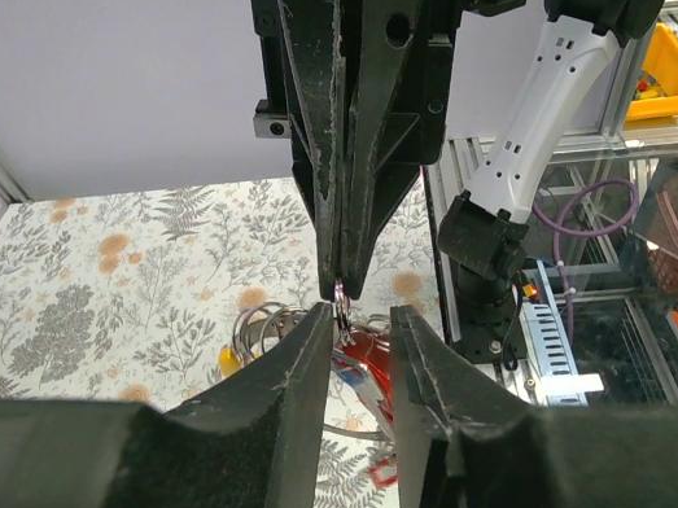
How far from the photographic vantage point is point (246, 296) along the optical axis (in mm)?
677

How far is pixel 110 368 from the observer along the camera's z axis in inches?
24.97

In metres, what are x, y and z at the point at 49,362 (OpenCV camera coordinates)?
(-0.364, 0.137, 0.655)

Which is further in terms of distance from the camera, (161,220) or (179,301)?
(161,220)

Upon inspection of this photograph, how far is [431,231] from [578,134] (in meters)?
0.319

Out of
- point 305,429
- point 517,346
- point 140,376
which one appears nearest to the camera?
point 305,429

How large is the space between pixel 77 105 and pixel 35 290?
28.9cm

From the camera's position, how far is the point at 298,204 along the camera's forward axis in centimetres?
78.3

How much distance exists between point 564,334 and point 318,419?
1.746 feet

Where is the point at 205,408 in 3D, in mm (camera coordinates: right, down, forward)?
(-19, 22, 73)

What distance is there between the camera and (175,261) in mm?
740

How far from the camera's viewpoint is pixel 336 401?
559 mm

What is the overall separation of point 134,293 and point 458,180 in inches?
19.61

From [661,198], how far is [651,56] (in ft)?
1.123

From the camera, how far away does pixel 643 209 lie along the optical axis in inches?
26.55

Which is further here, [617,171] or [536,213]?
[617,171]

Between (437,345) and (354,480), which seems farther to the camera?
(354,480)

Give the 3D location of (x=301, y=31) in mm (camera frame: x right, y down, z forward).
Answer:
(-11, -66, 150)

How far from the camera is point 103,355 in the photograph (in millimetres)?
648

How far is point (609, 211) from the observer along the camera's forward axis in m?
0.679

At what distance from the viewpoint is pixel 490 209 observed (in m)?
0.499

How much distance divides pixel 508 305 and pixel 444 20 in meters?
0.463

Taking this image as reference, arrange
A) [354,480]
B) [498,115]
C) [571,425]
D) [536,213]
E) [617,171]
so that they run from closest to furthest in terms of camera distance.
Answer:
[571,425] → [354,480] → [536,213] → [617,171] → [498,115]
